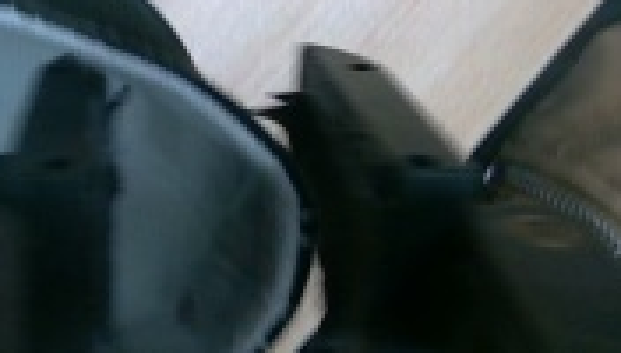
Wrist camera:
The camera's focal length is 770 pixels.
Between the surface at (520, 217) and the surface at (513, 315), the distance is 1.7 cm.
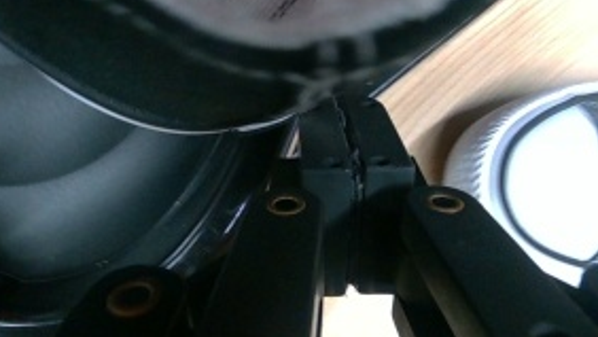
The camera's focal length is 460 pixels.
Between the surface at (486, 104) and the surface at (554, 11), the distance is 6.2 cm.
